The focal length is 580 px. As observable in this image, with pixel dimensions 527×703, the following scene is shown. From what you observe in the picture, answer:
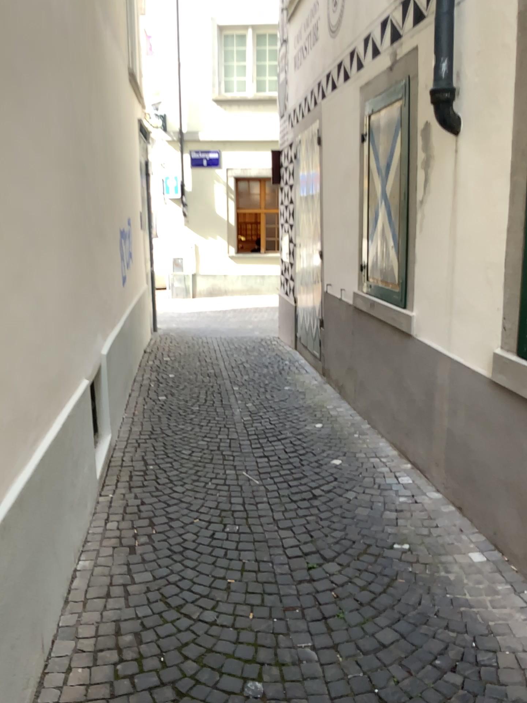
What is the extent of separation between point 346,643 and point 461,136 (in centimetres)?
254

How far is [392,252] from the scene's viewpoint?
4308 mm

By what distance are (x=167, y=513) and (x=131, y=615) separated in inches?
37.3

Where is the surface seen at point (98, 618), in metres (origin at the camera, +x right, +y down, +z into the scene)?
(-0.69, 1.11, 2.44)

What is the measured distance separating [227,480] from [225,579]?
1.16 metres

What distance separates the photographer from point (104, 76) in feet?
15.3

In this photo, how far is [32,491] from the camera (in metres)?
2.04

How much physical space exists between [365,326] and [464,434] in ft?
5.87

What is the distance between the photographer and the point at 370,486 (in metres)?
3.79

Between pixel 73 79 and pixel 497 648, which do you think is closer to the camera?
pixel 497 648

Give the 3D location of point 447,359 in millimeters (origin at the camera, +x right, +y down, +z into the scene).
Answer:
(1085, 49, 3423)

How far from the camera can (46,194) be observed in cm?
243

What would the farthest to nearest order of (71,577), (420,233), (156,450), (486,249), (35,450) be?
(156,450)
(420,233)
(486,249)
(71,577)
(35,450)

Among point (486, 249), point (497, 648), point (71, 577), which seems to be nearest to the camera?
point (497, 648)

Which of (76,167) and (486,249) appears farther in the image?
(76,167)

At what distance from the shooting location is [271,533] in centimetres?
324

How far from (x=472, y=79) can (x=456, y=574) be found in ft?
8.01

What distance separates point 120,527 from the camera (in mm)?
3201

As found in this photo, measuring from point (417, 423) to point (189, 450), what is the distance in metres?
1.70

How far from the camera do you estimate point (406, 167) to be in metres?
3.92

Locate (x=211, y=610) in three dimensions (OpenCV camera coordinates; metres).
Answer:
(-0.23, 1.13, 2.55)

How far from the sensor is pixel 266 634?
7.91 ft

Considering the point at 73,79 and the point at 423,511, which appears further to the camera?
the point at 423,511
